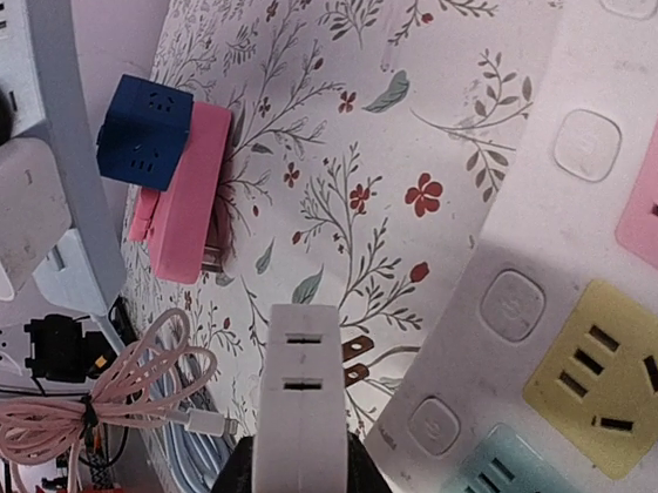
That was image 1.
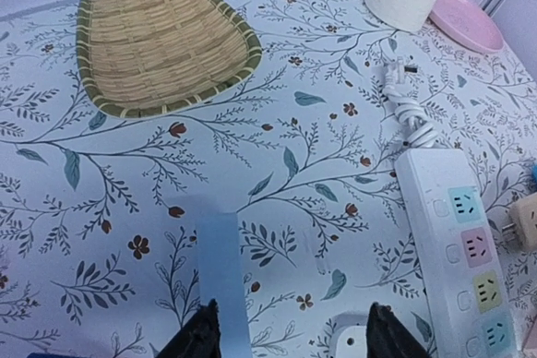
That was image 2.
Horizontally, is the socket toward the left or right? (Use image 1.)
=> right
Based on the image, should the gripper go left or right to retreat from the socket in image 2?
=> left
